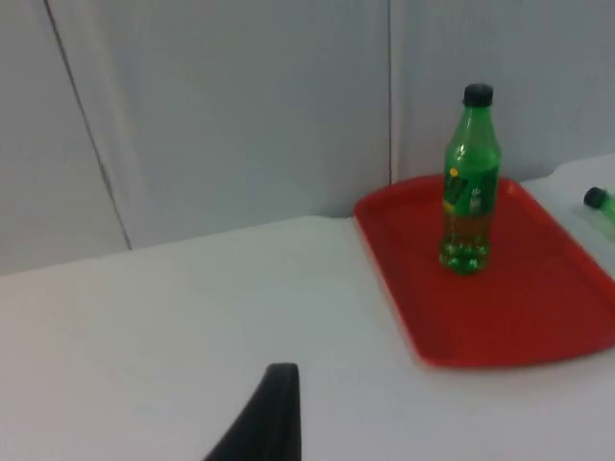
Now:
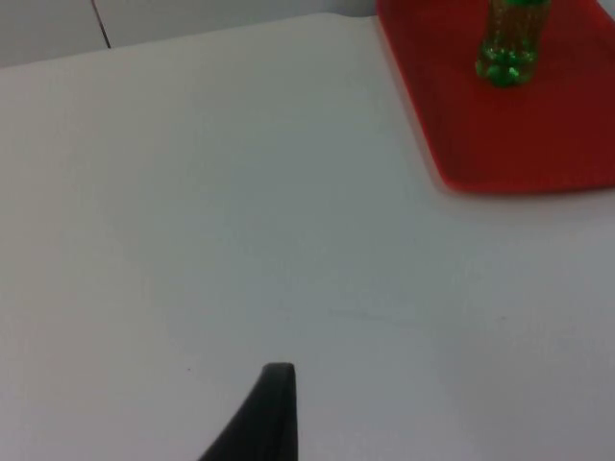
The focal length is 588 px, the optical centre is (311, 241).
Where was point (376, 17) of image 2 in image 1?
[354, 218]
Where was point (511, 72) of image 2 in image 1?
[470, 262]
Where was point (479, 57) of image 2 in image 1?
[441, 251]
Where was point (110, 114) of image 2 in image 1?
[130, 308]
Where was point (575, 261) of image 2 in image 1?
[537, 431]
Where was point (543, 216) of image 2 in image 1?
[507, 390]
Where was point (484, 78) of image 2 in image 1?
[448, 267]
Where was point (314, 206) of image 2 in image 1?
[308, 386]
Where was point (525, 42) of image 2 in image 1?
[479, 238]
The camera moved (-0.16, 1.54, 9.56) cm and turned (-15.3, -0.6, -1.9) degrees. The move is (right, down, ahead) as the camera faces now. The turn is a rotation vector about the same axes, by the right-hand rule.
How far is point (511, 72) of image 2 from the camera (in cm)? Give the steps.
In image 1: (470, 262)
Lens distortion: small
With the camera's turn undone = (470, 262) rotated by (15.3, 0.6, 1.9) degrees = (483, 108)
Shift in y = 108 - 72 = 36 px
Pixels from centre = 108 - 241 = -133 px
Depth = (focal length · move down - pixels from centre · move ahead) / shift = (588 · 1.54 - (-133) · 9.56) / 36 = (905.52 - (-1271.48)) / 36 = 2177 / 36 = 60.5 cm
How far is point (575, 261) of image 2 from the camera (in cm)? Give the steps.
In image 1: (537, 431)
Lens distortion: small
With the camera's turn undone = (537, 431) rotated by (15.3, 0.6, 1.9) degrees = (529, 275)
Shift in x = 529 - 575 = -46 px
Pixels from centre = 529 - 311 = 218 px
Depth = (focal length · move right - pixels from centre · move ahead) / shift = (588 · (-0.16) - 218 · 9.56) / (-46) = (-94.08 - 2084.08) / (-46) = -2178.16 / (-46) = 47.4 cm
